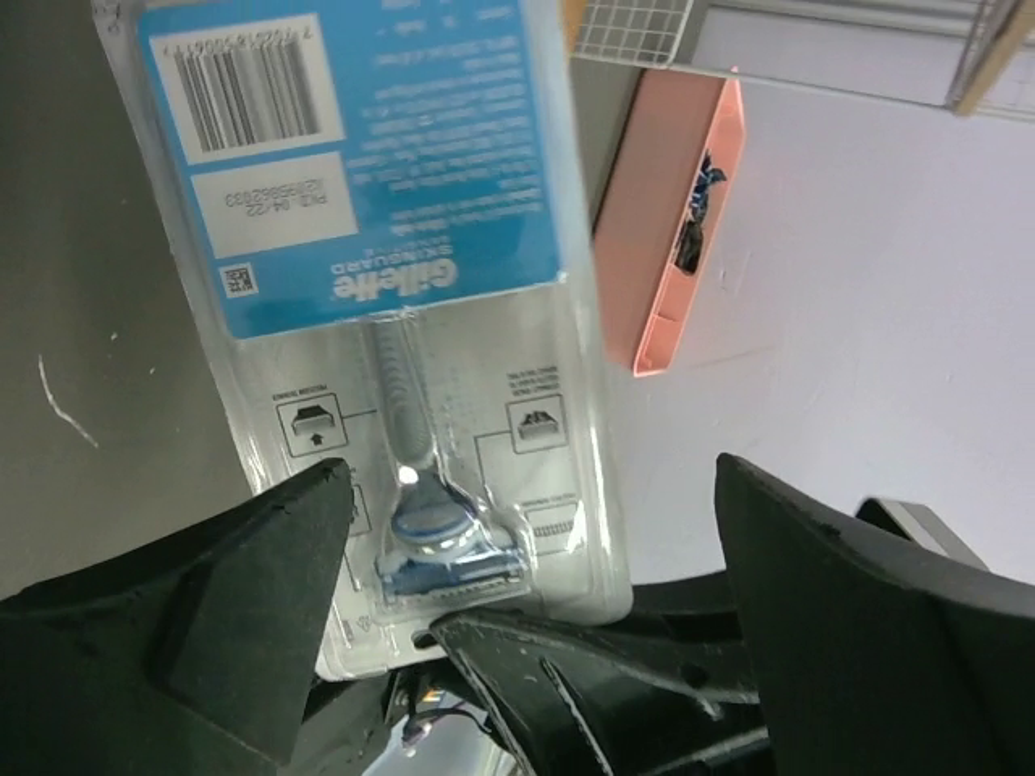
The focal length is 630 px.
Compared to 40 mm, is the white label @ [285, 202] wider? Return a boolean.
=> False
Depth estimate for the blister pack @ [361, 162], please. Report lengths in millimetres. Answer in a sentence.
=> The camera is 135 mm from the blister pack @ [361, 162].
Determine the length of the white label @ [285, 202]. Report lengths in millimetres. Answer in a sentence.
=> It measures roughly 32 mm.
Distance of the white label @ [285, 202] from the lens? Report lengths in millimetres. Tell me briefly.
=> Somewhere near 136 mm.
